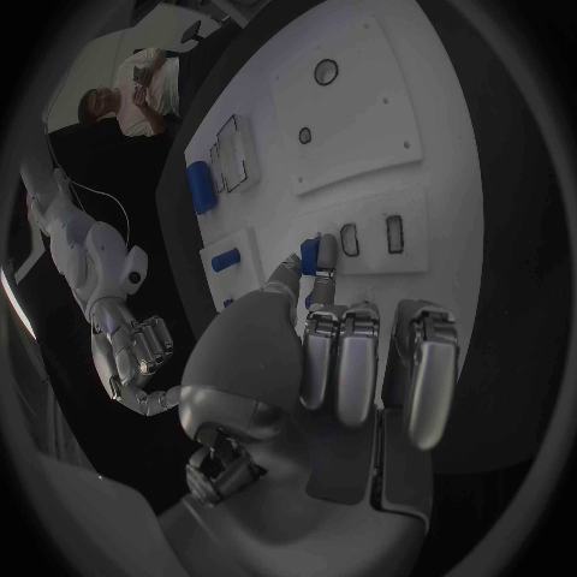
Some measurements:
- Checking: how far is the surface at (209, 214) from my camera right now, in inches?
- I'd estimate 9.2 in.
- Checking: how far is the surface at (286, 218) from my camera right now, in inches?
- I'd estimate 6.2 in.
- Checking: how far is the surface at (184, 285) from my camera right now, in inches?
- I'd estimate 16.8 in.
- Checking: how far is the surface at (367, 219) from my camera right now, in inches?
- I'd estimate 4.3 in.
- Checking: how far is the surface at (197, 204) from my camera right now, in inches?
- I'd estimate 7.6 in.
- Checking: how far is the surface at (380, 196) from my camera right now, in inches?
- I'd estimate 3.9 in.
